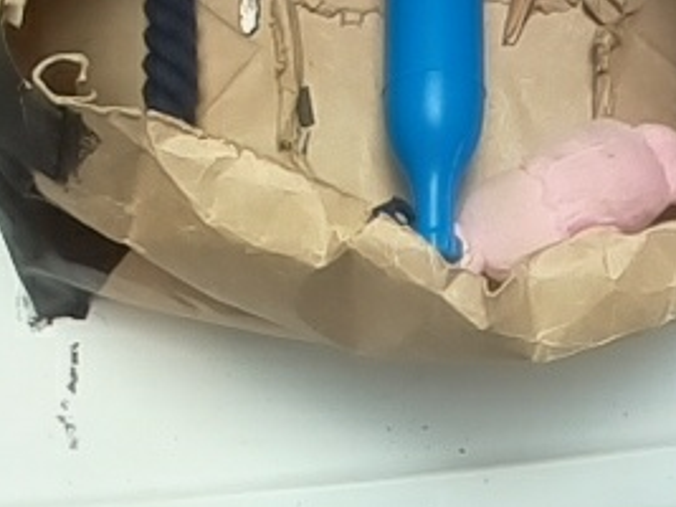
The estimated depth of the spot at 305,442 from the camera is 11.3 in.
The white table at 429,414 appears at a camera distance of 11.3 in.
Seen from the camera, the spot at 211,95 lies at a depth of 11.8 in.
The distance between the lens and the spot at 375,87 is 11.8 in.
